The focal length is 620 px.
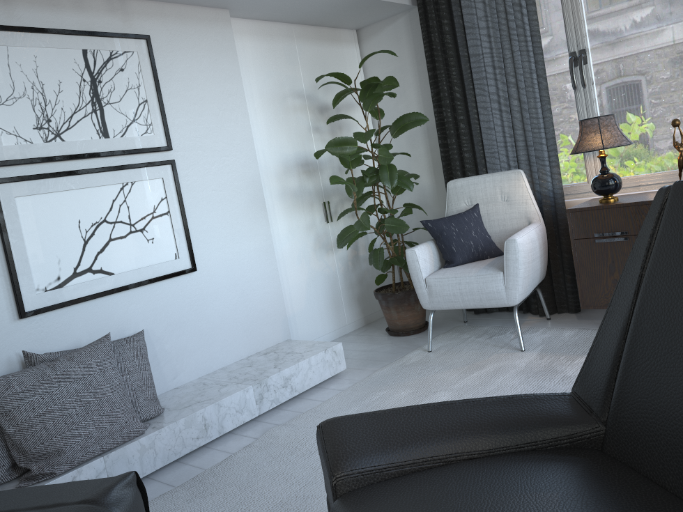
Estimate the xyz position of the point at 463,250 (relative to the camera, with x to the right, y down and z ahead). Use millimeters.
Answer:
(619, -29, 3128)

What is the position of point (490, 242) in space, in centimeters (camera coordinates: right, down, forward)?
(77, -7, 318)

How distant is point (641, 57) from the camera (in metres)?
3.00

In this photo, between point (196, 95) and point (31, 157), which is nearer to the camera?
point (31, 157)

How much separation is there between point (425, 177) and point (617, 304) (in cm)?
281

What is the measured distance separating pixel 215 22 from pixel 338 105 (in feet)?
3.41

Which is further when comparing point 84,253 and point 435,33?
point 435,33

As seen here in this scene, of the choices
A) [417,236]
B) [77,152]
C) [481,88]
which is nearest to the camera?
[77,152]

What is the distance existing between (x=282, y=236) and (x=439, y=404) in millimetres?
2251

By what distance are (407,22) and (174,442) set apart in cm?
278

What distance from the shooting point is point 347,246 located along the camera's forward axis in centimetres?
354

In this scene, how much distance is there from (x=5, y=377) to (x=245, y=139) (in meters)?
1.60

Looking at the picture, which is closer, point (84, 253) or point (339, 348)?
point (84, 253)

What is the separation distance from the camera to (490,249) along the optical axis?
317 cm

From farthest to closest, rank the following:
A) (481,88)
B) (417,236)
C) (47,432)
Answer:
(417,236)
(481,88)
(47,432)

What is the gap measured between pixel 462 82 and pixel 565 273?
1.22 meters

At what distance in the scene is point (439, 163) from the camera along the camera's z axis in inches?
151

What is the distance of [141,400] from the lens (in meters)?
2.38

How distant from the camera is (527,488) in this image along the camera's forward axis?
1055mm

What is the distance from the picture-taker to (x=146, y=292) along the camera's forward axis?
269 centimetres

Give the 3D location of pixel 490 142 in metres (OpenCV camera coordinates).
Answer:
(0.84, -0.64, 3.47)

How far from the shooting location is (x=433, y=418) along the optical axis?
1.26 metres

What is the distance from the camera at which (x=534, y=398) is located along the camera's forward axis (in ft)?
4.14
